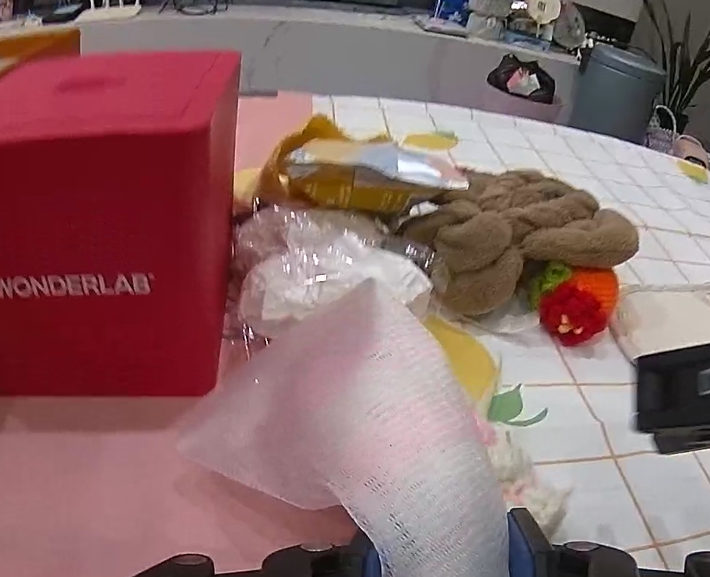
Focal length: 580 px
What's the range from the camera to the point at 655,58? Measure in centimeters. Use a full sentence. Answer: The z-distance from the camera to the point at 655,58 is 184.5cm.
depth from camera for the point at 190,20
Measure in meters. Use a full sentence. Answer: Measured from the camera, the point at 190,20 is 1.459m away.
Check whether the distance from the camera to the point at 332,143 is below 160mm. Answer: no
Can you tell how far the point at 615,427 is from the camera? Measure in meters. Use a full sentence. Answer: Looking through the camera, the point at 615,427 is about 0.242m away.
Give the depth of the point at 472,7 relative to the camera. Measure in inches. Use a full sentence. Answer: From the viewpoint of this photo, the point at 472,7 is 65.0in away.
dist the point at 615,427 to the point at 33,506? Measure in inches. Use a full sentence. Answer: The distance of the point at 615,427 from the point at 33,506 is about 9.8in.
